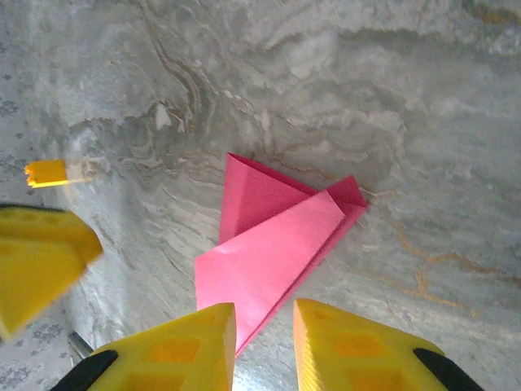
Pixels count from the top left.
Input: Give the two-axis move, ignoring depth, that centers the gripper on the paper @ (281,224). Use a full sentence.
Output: To line the gripper up with the paper, it should move 0.3 inches to the right and 0.0 inches up.
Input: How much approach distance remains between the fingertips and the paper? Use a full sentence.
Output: To be level with the paper, the gripper must still advance 2.1 inches.
